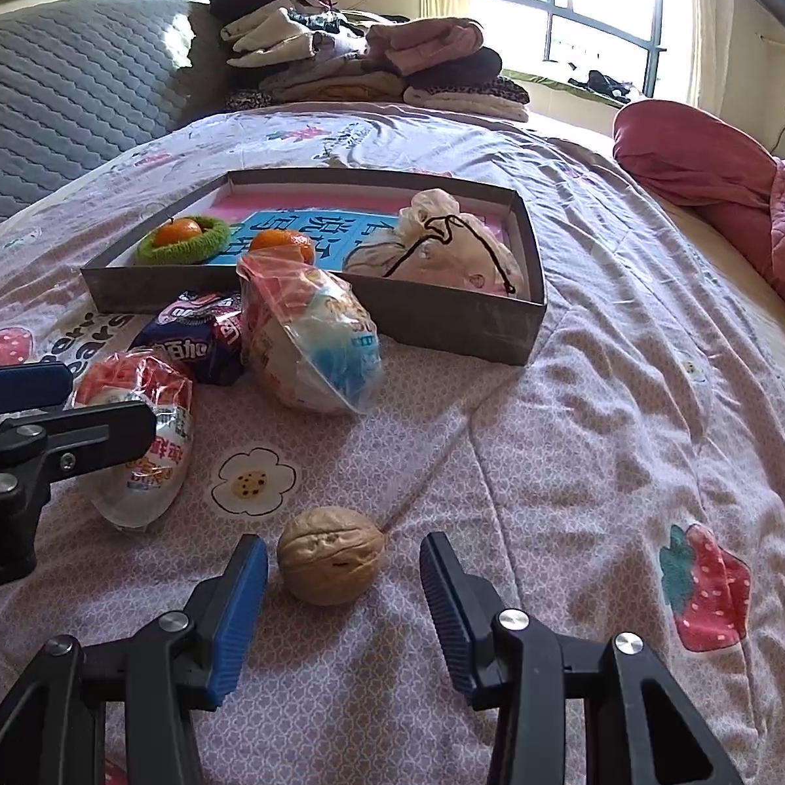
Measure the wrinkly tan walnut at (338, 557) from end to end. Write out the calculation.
Physical size ≈ 3.2 cm
Edges: (278, 543), (379, 568)
Size in the image = √((379 − 278)² + (568 − 543)²) = 104 px
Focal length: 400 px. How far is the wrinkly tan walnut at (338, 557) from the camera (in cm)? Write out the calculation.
Depth = focal length × physical size / size in the image = 400 × 3.2 / 104 = 12.3 cm
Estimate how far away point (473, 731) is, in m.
0.095
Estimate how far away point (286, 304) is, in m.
0.139
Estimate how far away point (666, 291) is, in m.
0.251
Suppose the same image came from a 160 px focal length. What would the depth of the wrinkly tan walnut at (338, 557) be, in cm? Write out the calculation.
Depth = focal length × physical size / size in the image = 160 × 3.2 / 104 = 4.9 cm
